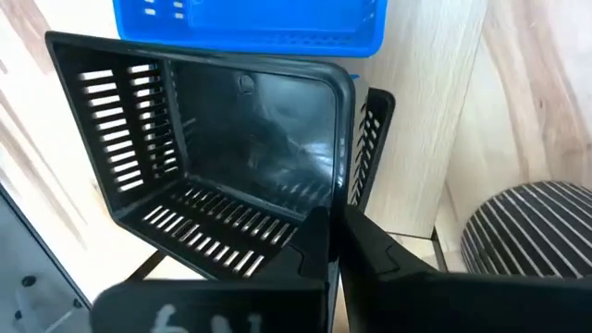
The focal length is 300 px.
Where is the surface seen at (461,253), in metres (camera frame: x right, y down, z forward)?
(0.168, 0.088, 0.307)

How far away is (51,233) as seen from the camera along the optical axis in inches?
16.88

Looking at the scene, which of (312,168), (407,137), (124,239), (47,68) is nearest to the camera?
(312,168)

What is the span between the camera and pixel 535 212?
0.751 feet

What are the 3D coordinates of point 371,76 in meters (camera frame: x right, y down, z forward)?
(0.051, -0.066, 0.211)

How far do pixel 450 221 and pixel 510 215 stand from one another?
0.192 ft

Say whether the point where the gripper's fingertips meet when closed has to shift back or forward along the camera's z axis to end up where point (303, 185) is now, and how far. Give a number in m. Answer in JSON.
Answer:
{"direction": "forward", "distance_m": 0.057}

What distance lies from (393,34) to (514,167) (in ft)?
0.529

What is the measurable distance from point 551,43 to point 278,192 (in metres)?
0.226

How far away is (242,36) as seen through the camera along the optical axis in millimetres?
197

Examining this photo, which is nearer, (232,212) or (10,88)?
(232,212)

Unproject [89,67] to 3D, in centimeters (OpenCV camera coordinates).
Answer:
(-10.6, -5.1, 14.9)

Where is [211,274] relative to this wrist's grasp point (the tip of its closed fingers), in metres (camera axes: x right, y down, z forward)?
(-0.055, 0.035, 0.041)

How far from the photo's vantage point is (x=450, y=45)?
7.66 inches

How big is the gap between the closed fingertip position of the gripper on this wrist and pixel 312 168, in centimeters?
5.4

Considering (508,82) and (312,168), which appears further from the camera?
(508,82)

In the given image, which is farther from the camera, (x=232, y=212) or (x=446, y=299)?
(x=232, y=212)

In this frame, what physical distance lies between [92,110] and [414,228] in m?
0.241

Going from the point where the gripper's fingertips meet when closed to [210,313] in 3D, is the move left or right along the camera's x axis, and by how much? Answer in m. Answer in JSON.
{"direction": "left", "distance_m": 0.021}

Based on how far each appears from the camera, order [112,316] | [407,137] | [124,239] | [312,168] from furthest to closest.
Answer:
[124,239] → [407,137] → [312,168] → [112,316]

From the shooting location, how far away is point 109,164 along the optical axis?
171 mm

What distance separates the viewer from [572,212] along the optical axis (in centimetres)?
21.0

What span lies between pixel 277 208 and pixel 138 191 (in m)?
0.089

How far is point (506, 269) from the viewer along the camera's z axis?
216mm

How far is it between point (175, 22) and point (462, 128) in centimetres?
23.9

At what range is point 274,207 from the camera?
182mm

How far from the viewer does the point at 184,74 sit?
17.3 cm
